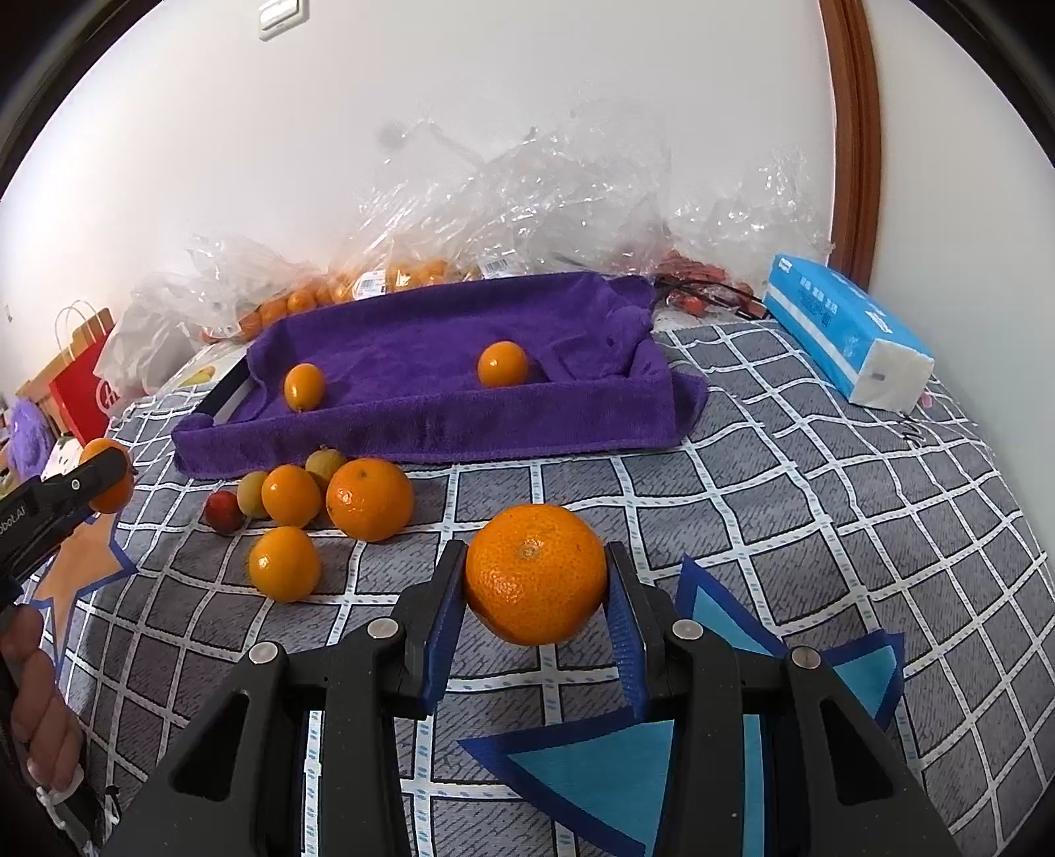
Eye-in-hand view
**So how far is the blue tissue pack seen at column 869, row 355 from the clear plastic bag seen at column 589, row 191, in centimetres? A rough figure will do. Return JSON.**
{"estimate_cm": 27}

